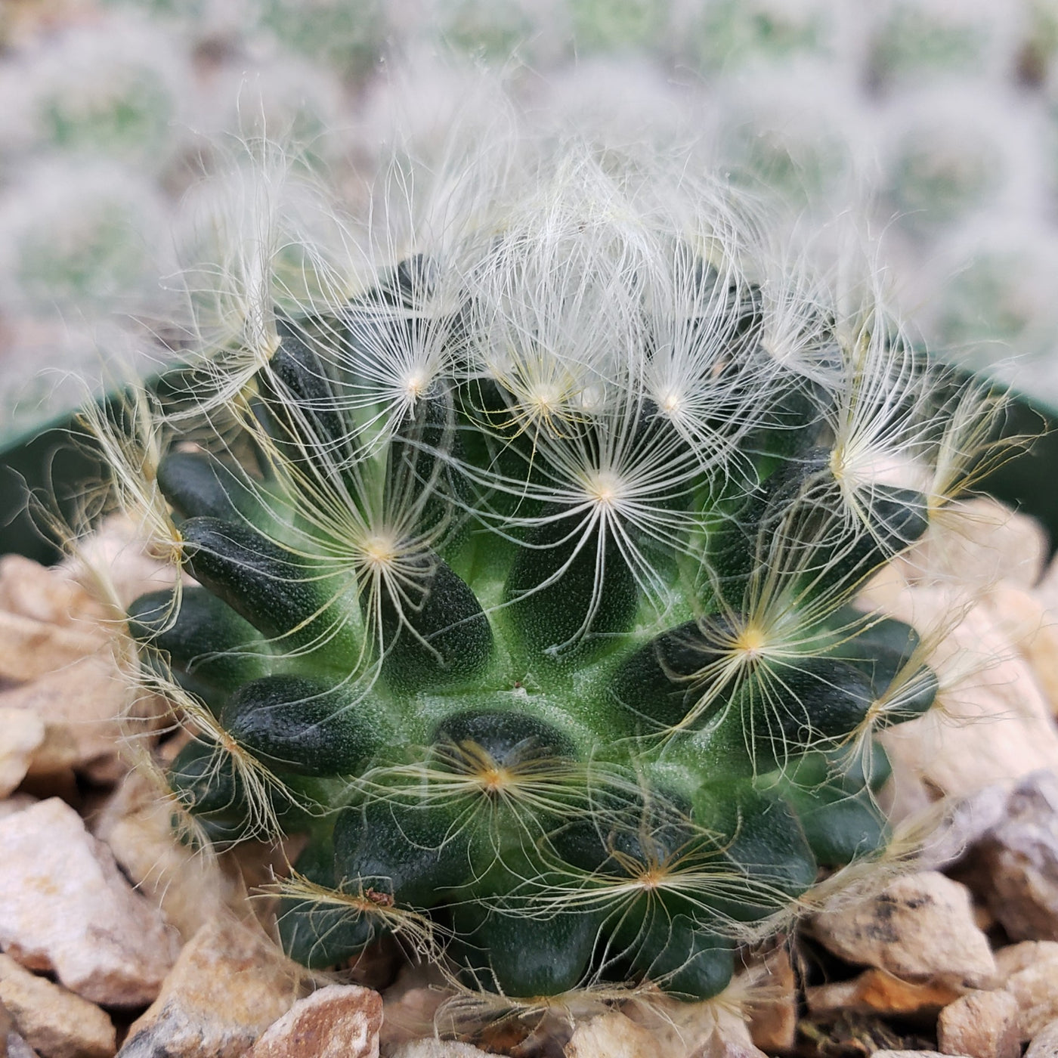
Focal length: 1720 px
how wide would u say the cactus at (553, 586) is
34 millimetres

How far from the camera would you say the tan pebble at (913, 932) is?
76 millimetres

